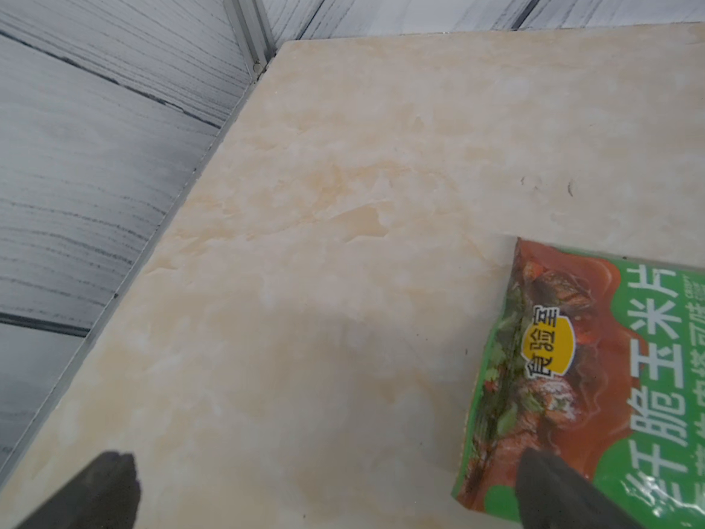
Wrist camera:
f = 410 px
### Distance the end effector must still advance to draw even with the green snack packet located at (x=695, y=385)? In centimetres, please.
4.3 centimetres in the pointing direction.

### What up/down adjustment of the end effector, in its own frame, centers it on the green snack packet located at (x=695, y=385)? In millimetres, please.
Move the gripper 25 millimetres down.

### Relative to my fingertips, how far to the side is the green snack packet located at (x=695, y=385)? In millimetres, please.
Something like 138 millimetres to the right.

